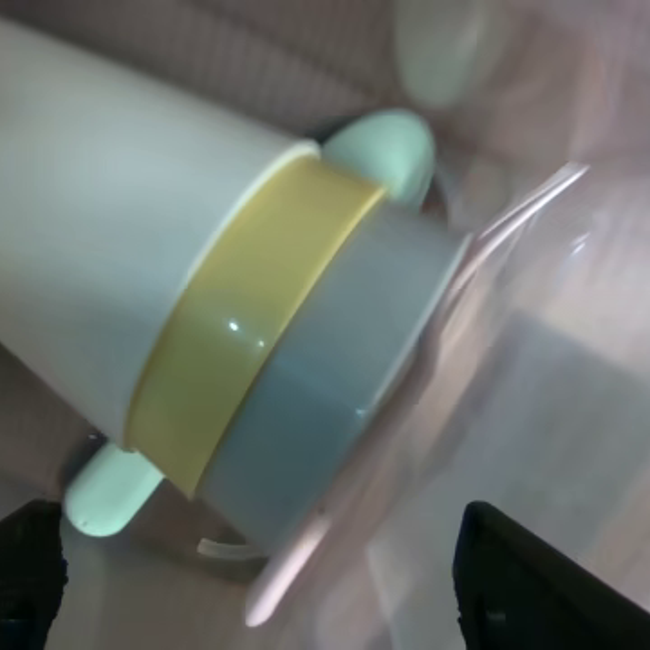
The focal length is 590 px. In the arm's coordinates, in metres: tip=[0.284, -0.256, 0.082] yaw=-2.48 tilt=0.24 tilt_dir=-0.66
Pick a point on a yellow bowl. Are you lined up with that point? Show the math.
Yellow bowl: pixel (264, 264)
Going straight down, the gripper lands at: (247, 503)
Gap right in the image ≈ 0.002 m
Gap up in the image ≈ 0.043 m
Image right, in the arm's axes = (cos(yaw), sin(yaw)) = (cos(-2.48), sin(-2.48)) = (-0.789, -0.614)
Image up, in the arm's axes = (-sin(yaw), cos(yaw)) = (0.614, -0.789)
Move = gap right · image right + gap up · image up = 0.002 · (-0.789, -0.614) + 0.043 · (0.614, -0.789) = (0.025, -0.035) m
Target = tip + move = (0.284, -0.256) + (0.025, -0.035) = (0.309, -0.291) m
Length of the move = √(0.025² + (-0.035)²) = 0.043 m
Lined up (within 0.02 m)? 0.043 ≥ 0.02, so no
